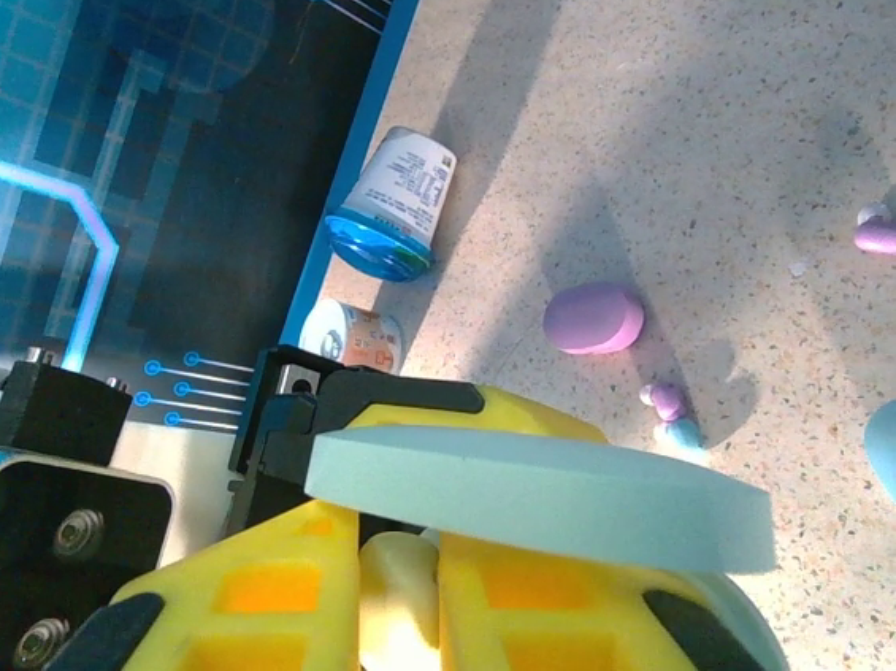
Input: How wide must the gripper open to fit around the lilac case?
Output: That'd be about 1.7 in.
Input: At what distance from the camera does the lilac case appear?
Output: I'd estimate 14.3 in.
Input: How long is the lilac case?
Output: close to 2.4 in
